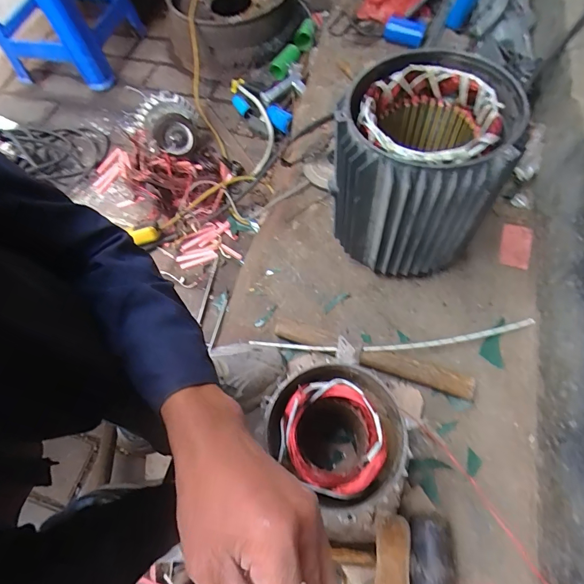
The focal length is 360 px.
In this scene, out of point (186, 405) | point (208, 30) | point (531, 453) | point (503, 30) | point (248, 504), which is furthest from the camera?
point (208, 30)

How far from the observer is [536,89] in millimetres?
740

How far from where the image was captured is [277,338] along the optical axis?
2.065ft

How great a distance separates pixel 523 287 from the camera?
2.081ft

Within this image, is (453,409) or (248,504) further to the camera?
(453,409)

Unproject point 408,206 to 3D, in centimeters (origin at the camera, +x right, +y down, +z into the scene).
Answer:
(15.8, -11.6, 49.0)

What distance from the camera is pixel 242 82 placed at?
4.047 ft

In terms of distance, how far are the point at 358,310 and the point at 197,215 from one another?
21.03 inches

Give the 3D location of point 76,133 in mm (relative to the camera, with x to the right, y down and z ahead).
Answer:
(-712, -522, 1188)

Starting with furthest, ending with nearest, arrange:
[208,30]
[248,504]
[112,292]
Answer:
[208,30]
[112,292]
[248,504]

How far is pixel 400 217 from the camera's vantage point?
51.6 centimetres

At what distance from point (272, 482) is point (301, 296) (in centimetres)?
46.3

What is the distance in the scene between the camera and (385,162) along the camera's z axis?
1.452 feet

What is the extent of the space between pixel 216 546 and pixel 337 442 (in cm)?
38.2

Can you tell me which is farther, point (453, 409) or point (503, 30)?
point (503, 30)

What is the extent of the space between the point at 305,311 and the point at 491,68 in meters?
0.45

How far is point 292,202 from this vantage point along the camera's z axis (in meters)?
0.79

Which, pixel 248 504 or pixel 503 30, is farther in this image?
pixel 503 30

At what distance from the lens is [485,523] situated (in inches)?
19.31

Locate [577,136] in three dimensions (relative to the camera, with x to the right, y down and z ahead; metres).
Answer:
(0.467, -0.254, 0.589)

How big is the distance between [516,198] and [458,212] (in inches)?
13.10

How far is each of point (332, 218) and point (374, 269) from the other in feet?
0.50

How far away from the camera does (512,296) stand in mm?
632
